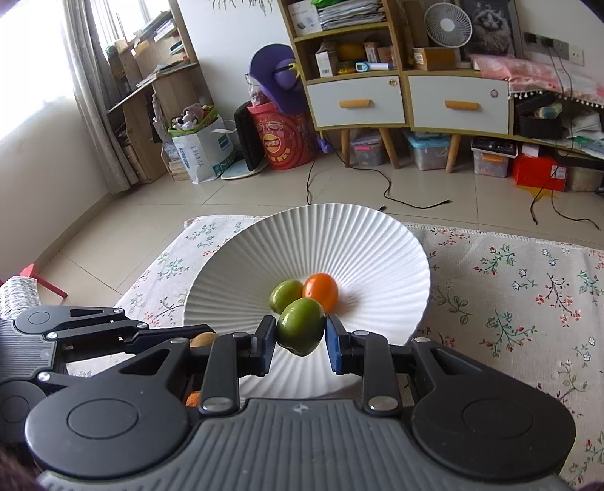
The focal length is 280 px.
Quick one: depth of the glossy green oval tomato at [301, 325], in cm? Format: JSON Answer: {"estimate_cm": 14}
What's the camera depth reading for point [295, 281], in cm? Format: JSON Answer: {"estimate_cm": 24}
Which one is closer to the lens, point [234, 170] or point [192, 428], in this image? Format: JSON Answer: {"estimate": "point [192, 428]"}
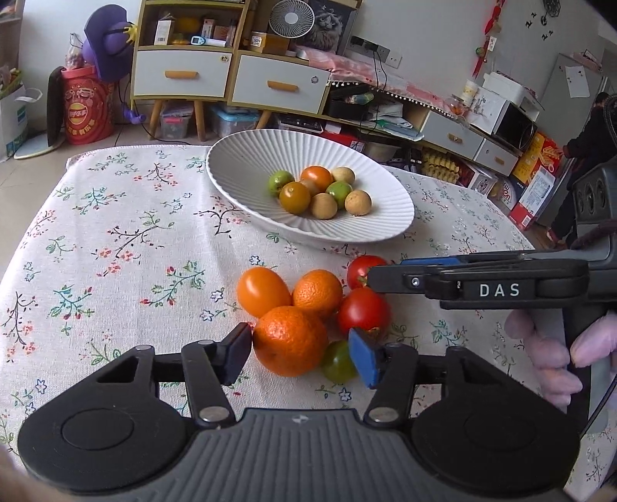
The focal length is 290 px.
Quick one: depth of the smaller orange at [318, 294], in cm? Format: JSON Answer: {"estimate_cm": 18}
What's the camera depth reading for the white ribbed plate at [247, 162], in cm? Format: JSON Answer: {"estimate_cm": 28}
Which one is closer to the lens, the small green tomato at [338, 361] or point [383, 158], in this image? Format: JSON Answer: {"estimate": "small green tomato at [338, 361]"}
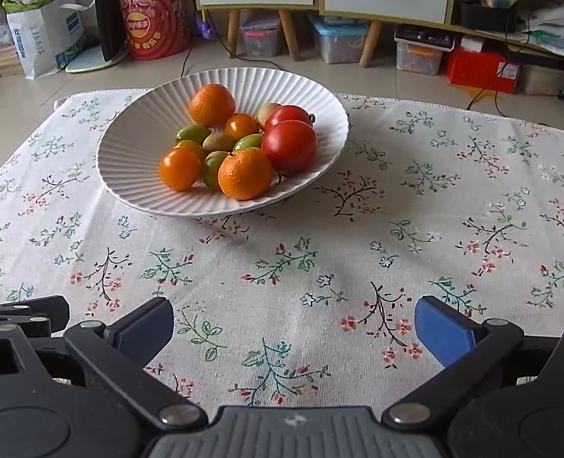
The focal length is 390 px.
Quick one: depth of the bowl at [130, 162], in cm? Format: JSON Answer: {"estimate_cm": 30}
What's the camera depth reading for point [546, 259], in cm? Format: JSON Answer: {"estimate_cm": 25}
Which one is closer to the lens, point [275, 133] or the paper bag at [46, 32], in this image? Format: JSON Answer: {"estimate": "point [275, 133]"}
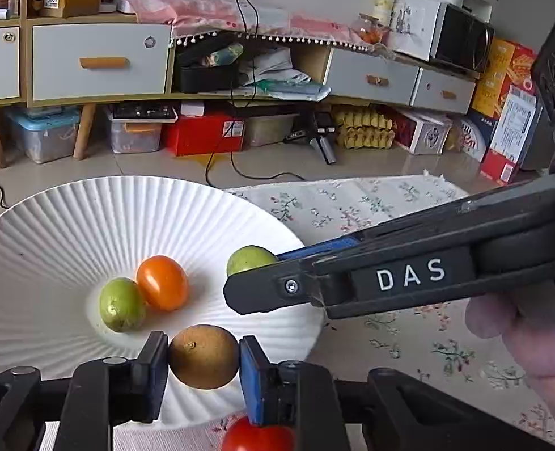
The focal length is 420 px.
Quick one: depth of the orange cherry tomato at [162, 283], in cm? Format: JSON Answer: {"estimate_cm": 24}
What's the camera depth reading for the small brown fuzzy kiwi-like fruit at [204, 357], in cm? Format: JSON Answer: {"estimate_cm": 14}
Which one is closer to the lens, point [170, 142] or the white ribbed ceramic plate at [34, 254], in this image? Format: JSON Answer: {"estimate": "white ribbed ceramic plate at [34, 254]"}
